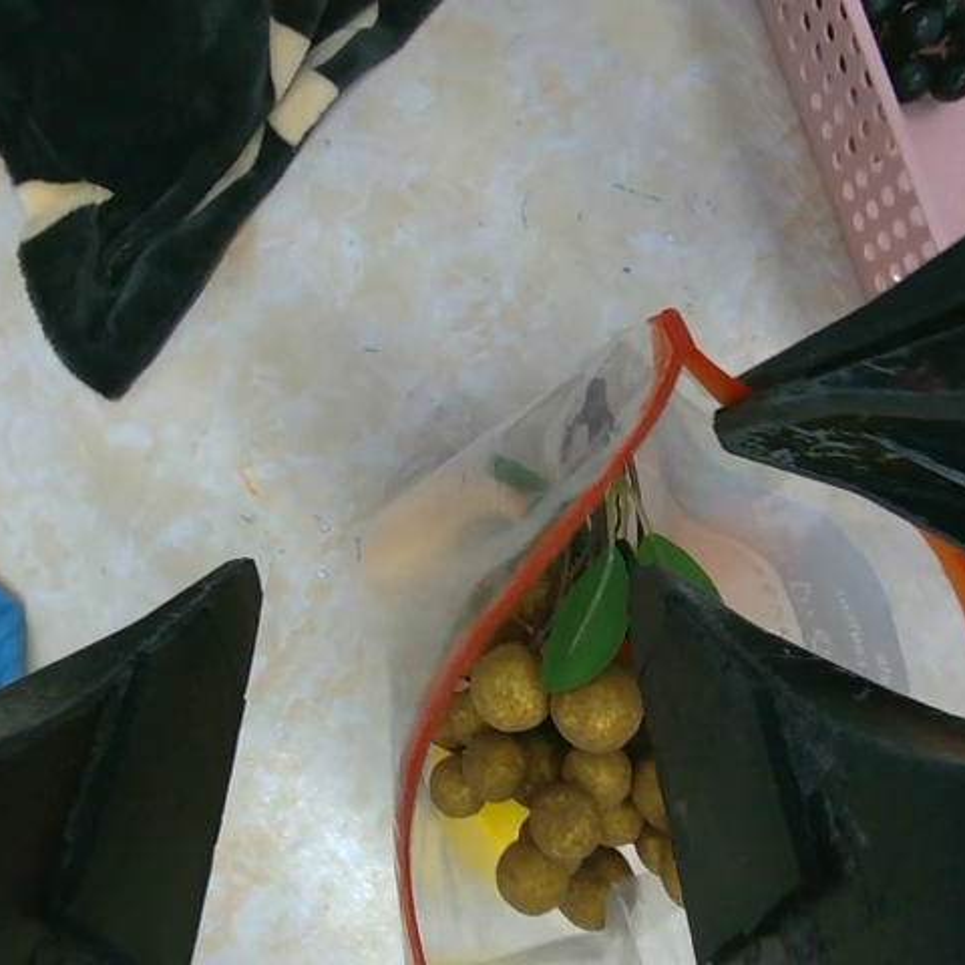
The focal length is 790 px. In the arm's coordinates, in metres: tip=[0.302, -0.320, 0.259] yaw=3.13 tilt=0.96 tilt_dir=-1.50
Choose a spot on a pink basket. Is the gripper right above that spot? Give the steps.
Pink basket: pixel (901, 169)
Going straight down, the gripper lands at: (509, 562)
Error right in the picture ≈ 0.160 m
Error up in the picture ≈ 0.155 m
Picture right, in the arm's axes = (cos(yaw), sin(yaw)) = (cos(3.13), sin(3.13)) = (-1.000, 0.012)
Picture up, in the arm's axes = (-sin(yaw), cos(yaw)) = (-0.012, -1.000)
Move = error right × picture right + error up × picture up = 0.160 × (-1.000, 0.012) + 0.155 × (-0.012, -1.000) = (-0.162, -0.153) m
Goal = tip + move = (0.302, -0.320) + (-0.162, -0.153) = (0.140, -0.473) m
Length of the move = √((-0.162)² + (-0.153)²) = 0.223 m
Lined up (within 0.02 m)? 0.223 ≥ 0.02, so no
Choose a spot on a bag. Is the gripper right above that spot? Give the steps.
Bag: pixel (598, 451)
Going straight down, the gripper lands at: (509, 562)
Error right in the picture ≈ 0.031 m
Error up in the picture ≈ 0.027 m
Picture right, in the arm's axes = (cos(yaw), sin(yaw)) = (cos(3.13), sin(3.13)) = (-1.000, 0.012)
Picture up, in the arm's axes = (-sin(yaw), cos(yaw)) = (-0.012, -1.000)
Move = error right × picture right + error up × picture up = 0.031 × (-1.000, 0.012) + 0.027 × (-0.012, -1.000) = (-0.031, -0.027) m
Goal = tip + move = (0.302, -0.320) + (-0.031, -0.027) = (0.271, -0.347) m
Length of the move = √((-0.031)² + (-0.027)²) = 0.041 m
Lined up (within 0.02 m)? 0.041 ≥ 0.02, so no
